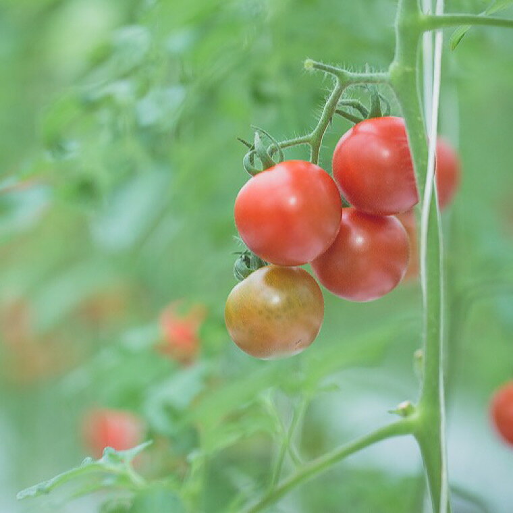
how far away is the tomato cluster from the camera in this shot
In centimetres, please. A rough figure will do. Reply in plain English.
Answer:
The tomato cluster is at a depth of 32 cm.
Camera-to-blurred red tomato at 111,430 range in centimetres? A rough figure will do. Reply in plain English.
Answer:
The photo places the blurred red tomato at 111,430 at a depth of 64 cm.
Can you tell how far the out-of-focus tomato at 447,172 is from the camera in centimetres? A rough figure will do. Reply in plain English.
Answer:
Relative to the camera, the out-of-focus tomato at 447,172 sits at a depth of 42 cm.
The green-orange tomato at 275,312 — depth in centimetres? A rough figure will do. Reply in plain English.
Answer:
The photo places the green-orange tomato at 275,312 at a depth of 32 cm.
